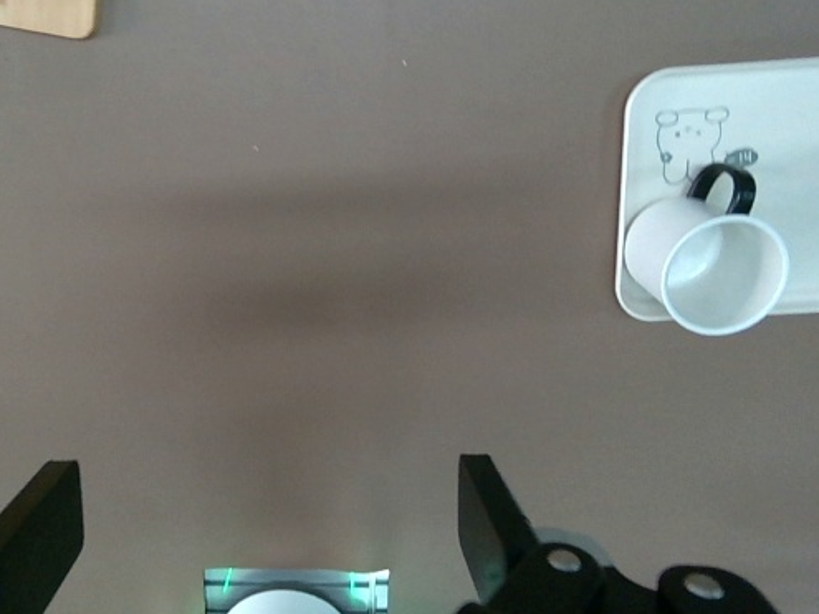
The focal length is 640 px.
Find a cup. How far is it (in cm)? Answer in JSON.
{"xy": [715, 265], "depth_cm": 54.2}
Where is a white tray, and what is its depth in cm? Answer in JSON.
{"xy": [763, 116], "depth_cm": 52.8}
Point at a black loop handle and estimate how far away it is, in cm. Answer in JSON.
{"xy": [704, 181], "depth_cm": 52.2}
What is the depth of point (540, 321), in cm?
58.1
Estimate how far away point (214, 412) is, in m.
0.614
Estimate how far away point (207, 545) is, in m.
0.657
